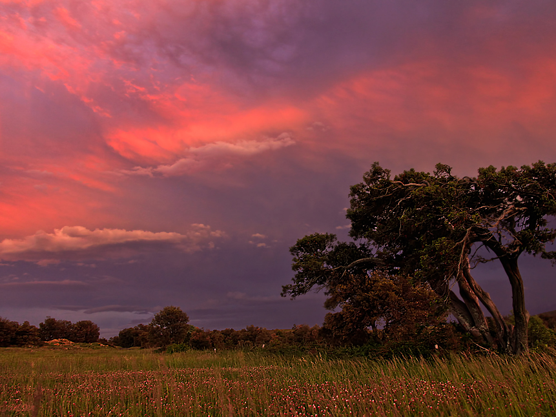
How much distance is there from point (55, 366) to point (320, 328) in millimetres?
21017

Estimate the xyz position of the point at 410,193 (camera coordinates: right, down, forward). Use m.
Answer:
(6.78, -0.73, 17.56)

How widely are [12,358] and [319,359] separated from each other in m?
17.6

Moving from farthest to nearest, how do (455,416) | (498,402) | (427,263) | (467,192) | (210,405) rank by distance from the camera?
(467,192)
(427,263)
(210,405)
(498,402)
(455,416)

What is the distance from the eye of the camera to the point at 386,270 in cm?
2058

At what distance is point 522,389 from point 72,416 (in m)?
8.54

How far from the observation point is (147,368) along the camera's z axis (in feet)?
48.5

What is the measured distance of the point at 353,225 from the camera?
21.2 m

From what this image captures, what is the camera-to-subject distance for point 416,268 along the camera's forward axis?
17.6 meters

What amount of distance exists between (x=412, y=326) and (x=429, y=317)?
5561 mm

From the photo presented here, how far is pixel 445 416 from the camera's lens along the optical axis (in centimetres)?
555

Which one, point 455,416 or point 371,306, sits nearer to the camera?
point 455,416

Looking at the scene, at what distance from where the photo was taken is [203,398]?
8.00 meters

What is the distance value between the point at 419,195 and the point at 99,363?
1722cm

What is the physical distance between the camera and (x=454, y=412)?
5377 millimetres

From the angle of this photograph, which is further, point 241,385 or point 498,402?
point 241,385

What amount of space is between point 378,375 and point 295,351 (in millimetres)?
10308

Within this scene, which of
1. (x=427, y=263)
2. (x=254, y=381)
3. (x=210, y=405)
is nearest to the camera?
(x=210, y=405)

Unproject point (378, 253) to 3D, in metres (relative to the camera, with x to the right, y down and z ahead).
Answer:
(5.86, 2.62, 19.96)

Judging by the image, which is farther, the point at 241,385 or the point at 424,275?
the point at 424,275

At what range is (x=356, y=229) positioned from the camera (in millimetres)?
21173

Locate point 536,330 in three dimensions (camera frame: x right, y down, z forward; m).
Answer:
(16.88, 7.99, 22.30)

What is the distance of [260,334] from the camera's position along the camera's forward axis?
53885 millimetres
